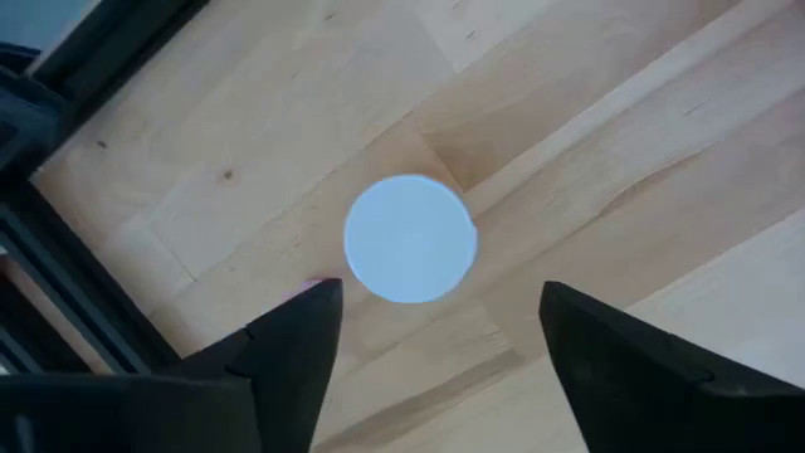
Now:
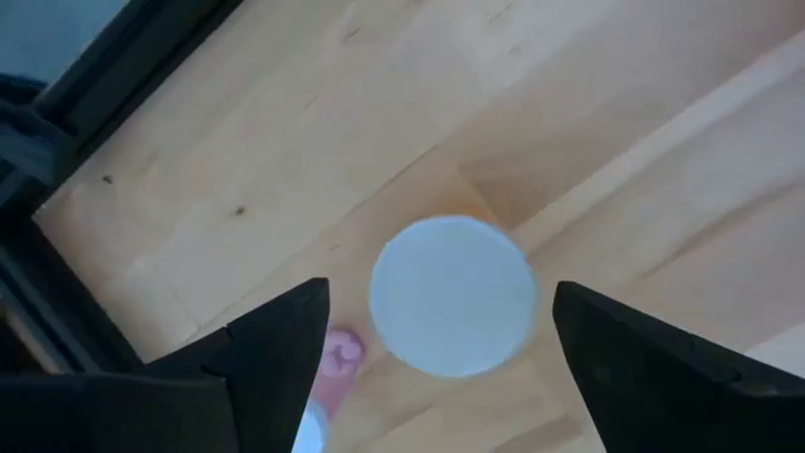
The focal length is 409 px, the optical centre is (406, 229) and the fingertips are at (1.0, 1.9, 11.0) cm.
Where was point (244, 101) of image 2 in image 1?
[230, 75]
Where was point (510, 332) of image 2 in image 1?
[455, 271]
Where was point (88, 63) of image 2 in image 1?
[86, 32]
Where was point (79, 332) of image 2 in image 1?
[81, 283]
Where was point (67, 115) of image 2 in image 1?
[65, 81]
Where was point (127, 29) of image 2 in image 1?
[122, 3]
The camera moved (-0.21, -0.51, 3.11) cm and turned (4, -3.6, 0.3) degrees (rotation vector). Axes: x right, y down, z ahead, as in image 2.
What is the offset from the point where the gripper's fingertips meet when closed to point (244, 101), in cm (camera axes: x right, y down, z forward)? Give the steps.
In image 1: (230, 75)
Lens distortion: small
Corrected for the turn = (230, 75) rotated by (-4, 3.6, -0.3) degrees = (263, 111)
Parallax in x = 263 − 244 = 19 px
Pixels from centre = 263 − 406 = -143 px
Depth = (focal length × move right − pixels from centre × move ahead) ÷ parallax = (409 × (-0.21) − (-143) × 3.11) ÷ 19 = (-85.89 − (-444.73)) ÷ 19 = 358.84 ÷ 19 = 18.9 cm
Right of the camera = (x − centre x) × depth ÷ focal length = (244 − 406) × 18.9 ÷ 409 = -7.5 cm
Down from the camera = (y − centre y) × depth ÷ focal length = (101 − 229) × 18.9 ÷ 409 = -5.9 cm
From the fingertips = (right, down, depth) − fingertips = (-7.5, -5.9, 18.9) − (1.0, 1.9, 11.0) = (-8.5, -7.8, 7.9) cm
Is that point where the fingertips would close? no
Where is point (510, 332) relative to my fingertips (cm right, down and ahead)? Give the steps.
In image 1: (455, 271)
Lens distortion: small
Corrected for the turn = (455, 271) rotated by (-4, 3.6, -0.3) degrees = (482, 300)
Parallax in y = 300 − 332 = -32 px
Pixels from centre = 300 − 229 = 71 px
Depth = (focal length × move down − pixels from centre × move ahead) ÷ parallax = (409 × (-0.51) − 71 × 3.11) ÷ (-32) = (-208.59 − 220.81) ÷ (-32) = -429.4 ÷ (-32) = 13.4 cm
Right of the camera = (x − centre x) × depth ÷ focal length = (510 − 406) × 13.4 ÷ 409 = 3.4 cm
Down from the camera = (y − centre y) × depth ÷ focal length = (332 − 229) × 13.4 ÷ 409 = 3.4 cm
From the fingertips = (right, down, depth) − fingertips = (3.4, 3.4, 13.4) − (1.0, 1.9, 11.0) = (2.4, 1.5, 2.4) cm
Is that point where the fingertips would close? no
